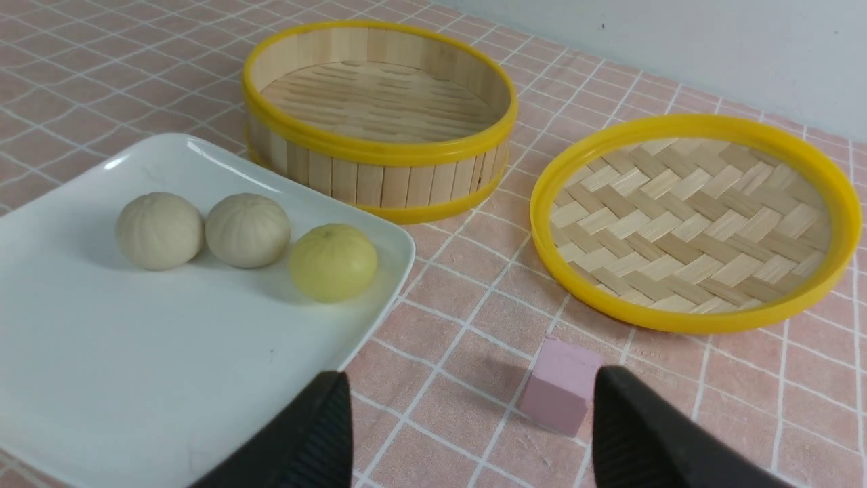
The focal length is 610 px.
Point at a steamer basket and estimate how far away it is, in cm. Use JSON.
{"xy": [383, 104], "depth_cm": 55.6}
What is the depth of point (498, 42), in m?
0.766
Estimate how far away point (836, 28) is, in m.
0.646
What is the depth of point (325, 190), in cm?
45.7
